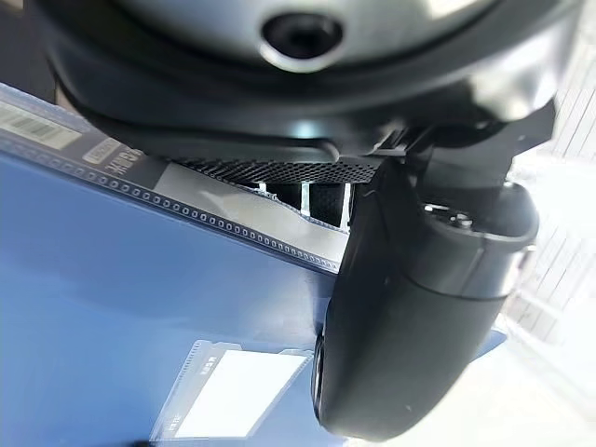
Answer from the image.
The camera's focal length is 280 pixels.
**Question:** Need depth of pixel (4, 318) from the camera. Give it in cm.
**Answer:** Close to 8.6 cm.

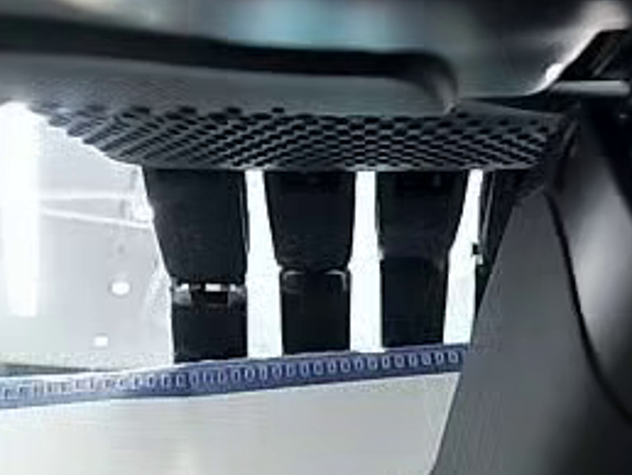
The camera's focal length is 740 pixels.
**Question:** Need depth of pixel (219, 116) from the camera. Give it in cm.
**Answer:** Close to 7.9 cm.

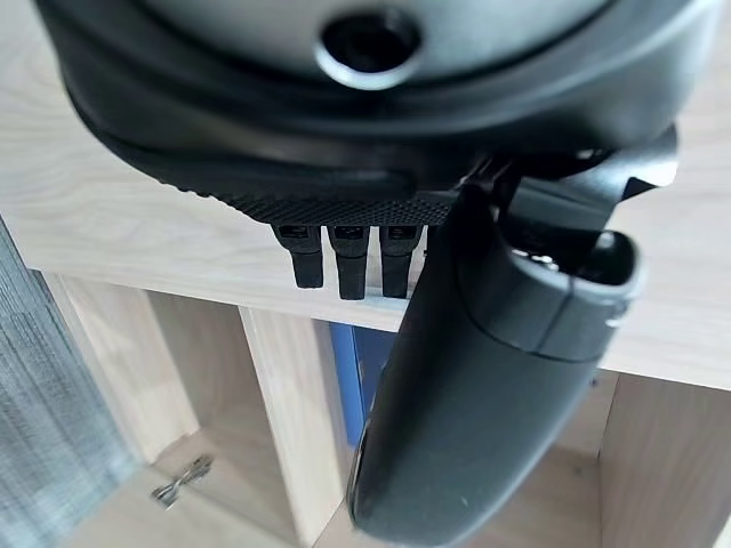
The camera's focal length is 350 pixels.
**Question:** Need depth of pixel (17, 521) from the camera. Give it in cm.
**Answer:** Close to 56.4 cm.

